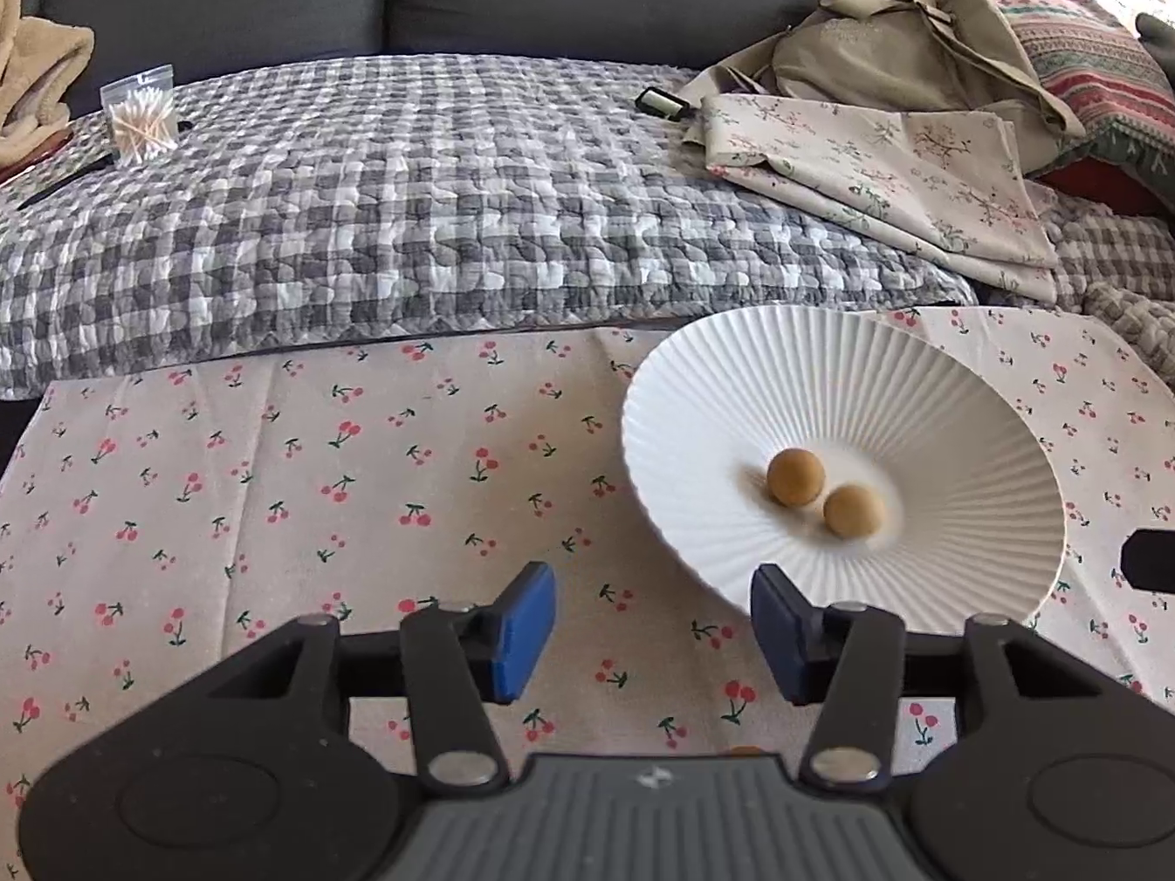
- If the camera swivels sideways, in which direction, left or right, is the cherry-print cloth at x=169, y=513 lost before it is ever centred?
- right
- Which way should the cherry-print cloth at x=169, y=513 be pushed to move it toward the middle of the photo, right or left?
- right
